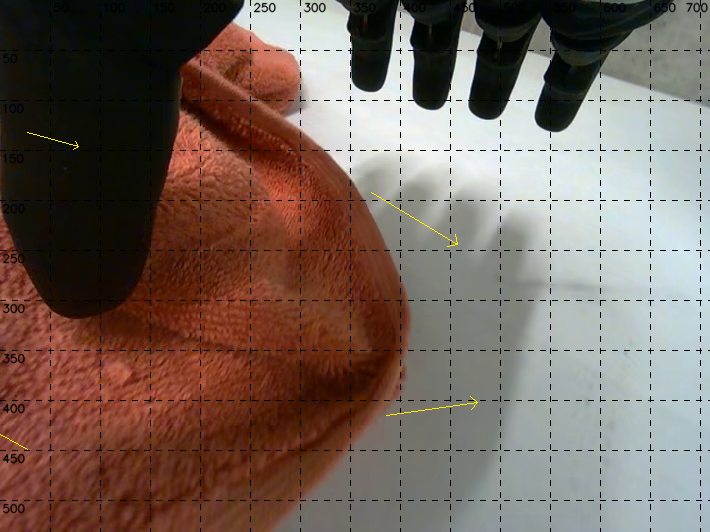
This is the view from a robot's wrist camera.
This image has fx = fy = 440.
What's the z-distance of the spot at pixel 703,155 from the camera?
341 mm.
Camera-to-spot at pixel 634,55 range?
526 mm.
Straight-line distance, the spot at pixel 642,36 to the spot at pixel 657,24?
16 mm.
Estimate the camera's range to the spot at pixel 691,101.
508 mm.
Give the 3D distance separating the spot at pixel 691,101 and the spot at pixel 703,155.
231 mm.
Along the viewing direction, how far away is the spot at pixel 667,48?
507 mm.
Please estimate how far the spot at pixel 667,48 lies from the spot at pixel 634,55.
32 mm.
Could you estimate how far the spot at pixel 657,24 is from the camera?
503 mm.
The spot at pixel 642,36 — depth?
514 mm.
